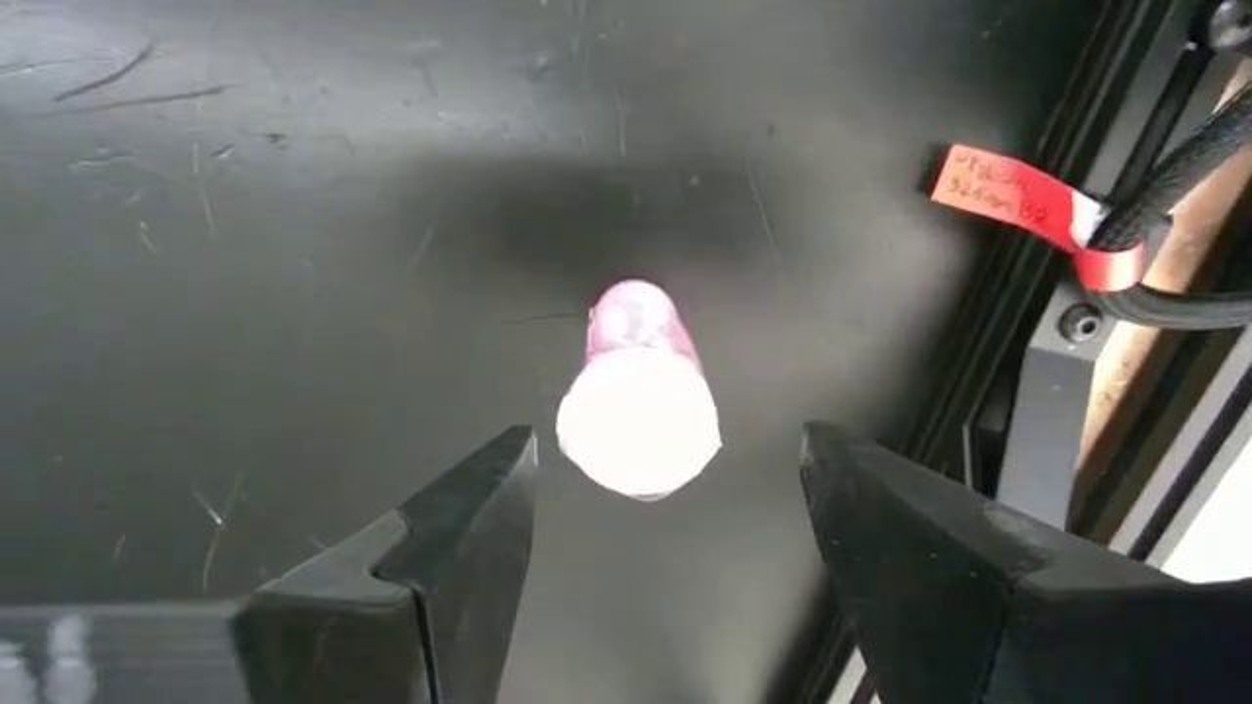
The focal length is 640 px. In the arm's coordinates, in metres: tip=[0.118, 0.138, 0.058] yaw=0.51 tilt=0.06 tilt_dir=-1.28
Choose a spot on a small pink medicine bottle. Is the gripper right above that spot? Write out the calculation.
Small pink medicine bottle: pixel (638, 392)
Going straight down, the gripper lands at: (683, 454)
Gap right in the picture: about -0.008 m
Gap up in the picture: about 0.015 m
Picture right, in the arm's axes = (cos(yaw), sin(yaw)) = (cos(0.51), sin(0.51)) = (0.873, 0.488)
Picture up, in the arm's axes = (-sin(yaw), cos(yaw)) = (-0.488, 0.873)
Move = gap right * picture right + gap up * picture up = -0.008 * (0.873, 0.488) + 0.015 * (-0.488, 0.873) = (-0.014, 0.009) m
Goal = tip + move = (0.118, 0.138) + (-0.014, 0.009) = (0.104, 0.147) m
Length of the move = sqrt((-0.014)^2 + 0.009^2) = 0.017 m
Lined up (within 0.02 m)? 0.017 < 0.02, so yes
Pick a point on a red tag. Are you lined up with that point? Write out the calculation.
Red tag: pixel (1000, 190)
Going straight down, the gripper lands at: (683, 454)
Gap right in the picture: about 0.075 m
Gap up in the picture: about 0.035 m
Picture right, in the arm's axes = (cos(yaw), sin(yaw)) = (cos(0.51), sin(0.51)) = (0.873, 0.488)
Picture up, in the arm's axes = (-sin(yaw), cos(yaw)) = (-0.488, 0.873)
Move = gap right * picture right + gap up * picture up = 0.075 * (0.873, 0.488) + 0.035 * (-0.488, 0.873) = (0.048, 0.067) m
Goal = tip + move = (0.118, 0.138) + (0.048, 0.067) = (0.166, 0.205) m
Length of the move = sqrt(0.048^2 + 0.067^2) = 0.082 m
Lined up (within 0.02 m)? 0.082 >= 0.02, so no
